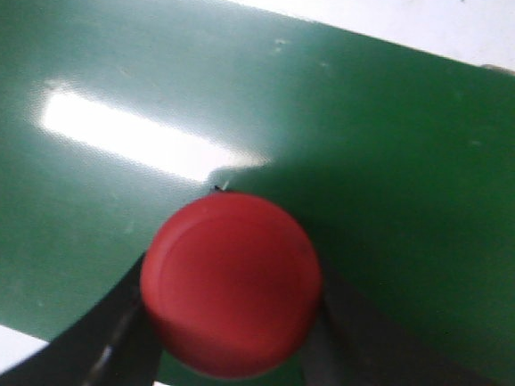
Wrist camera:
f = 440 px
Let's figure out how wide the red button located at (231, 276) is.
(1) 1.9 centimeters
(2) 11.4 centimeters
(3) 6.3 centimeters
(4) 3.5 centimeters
(4)
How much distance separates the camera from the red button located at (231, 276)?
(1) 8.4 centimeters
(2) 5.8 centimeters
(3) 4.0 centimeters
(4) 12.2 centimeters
(1)
